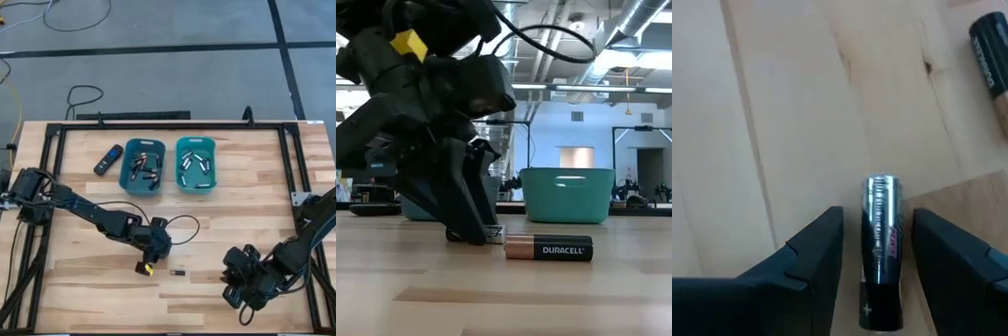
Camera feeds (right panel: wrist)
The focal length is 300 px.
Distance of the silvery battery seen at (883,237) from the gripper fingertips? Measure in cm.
3.2 cm
